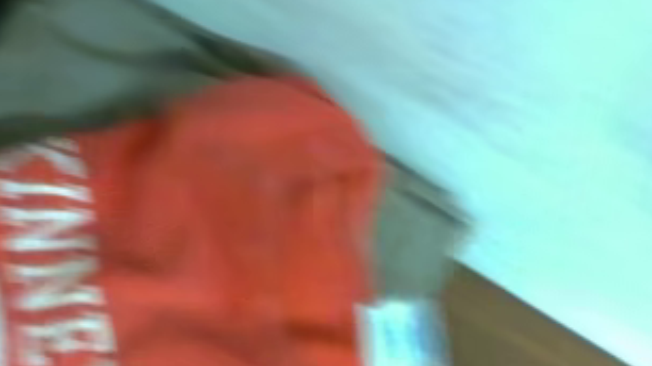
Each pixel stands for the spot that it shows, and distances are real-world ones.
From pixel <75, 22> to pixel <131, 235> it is 4.8in.
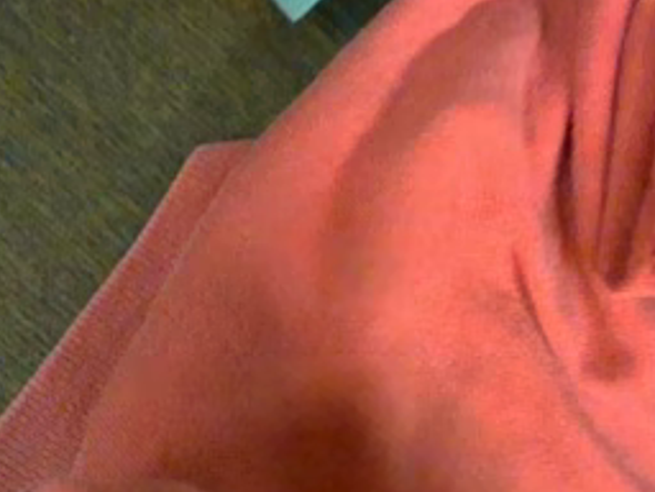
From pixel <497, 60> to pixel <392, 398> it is 2.6in.
